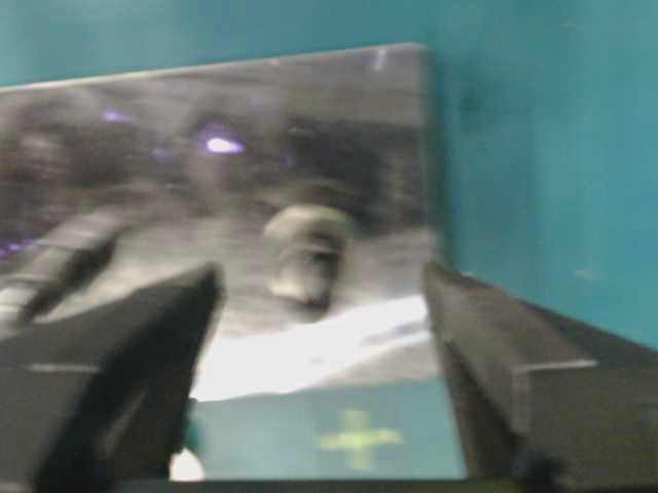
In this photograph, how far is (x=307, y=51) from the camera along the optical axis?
0.20 meters

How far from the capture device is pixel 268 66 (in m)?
0.18

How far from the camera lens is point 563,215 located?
22.1 centimetres

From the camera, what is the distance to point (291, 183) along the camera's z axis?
19.2 cm

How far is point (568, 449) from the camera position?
3.08 inches

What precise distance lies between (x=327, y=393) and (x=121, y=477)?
0.13 m

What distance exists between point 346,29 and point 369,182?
0.05 m

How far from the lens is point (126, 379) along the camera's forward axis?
99 millimetres

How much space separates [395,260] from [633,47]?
0.10 metres

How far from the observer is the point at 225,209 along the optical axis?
0.636ft

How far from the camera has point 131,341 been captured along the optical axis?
0.331 ft

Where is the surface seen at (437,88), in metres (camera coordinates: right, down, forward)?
(0.035, -0.052, 0.206)

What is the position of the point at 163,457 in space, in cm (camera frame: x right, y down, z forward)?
(-2.9, 3.6, 11.9)

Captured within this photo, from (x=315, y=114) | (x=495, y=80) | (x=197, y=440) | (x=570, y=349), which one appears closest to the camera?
(x=570, y=349)

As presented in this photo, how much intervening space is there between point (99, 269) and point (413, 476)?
0.14m

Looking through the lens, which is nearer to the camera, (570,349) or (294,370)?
(570,349)

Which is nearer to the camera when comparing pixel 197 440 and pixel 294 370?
pixel 294 370

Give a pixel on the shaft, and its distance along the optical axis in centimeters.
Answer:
(305, 252), 16.1 centimeters
